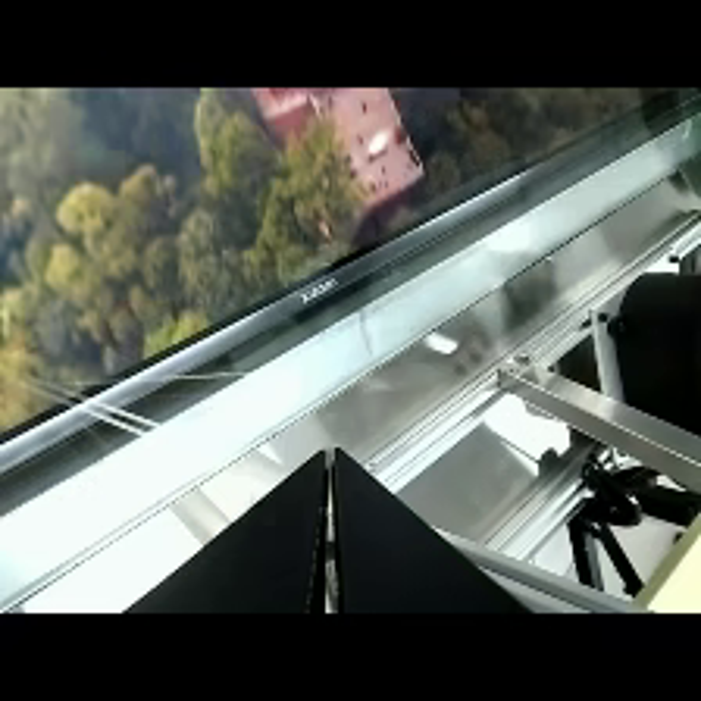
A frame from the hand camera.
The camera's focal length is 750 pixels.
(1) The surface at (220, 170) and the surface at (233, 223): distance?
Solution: roughly 2.9cm
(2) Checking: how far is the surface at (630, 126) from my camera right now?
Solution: roughly 67.4cm
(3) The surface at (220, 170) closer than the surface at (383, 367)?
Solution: yes
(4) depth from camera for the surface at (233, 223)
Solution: roughly 41.4cm
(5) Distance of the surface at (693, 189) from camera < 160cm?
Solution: yes
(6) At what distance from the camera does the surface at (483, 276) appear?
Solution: roughly 53.6cm
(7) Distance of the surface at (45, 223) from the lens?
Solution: roughly 34.5cm
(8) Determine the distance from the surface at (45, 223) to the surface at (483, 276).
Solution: roughly 30.8cm
